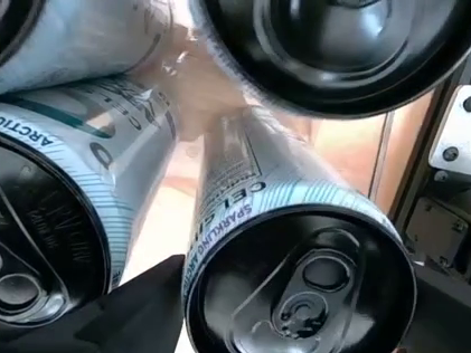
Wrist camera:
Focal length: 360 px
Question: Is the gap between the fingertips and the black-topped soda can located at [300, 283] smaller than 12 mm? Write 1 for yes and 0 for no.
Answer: 0

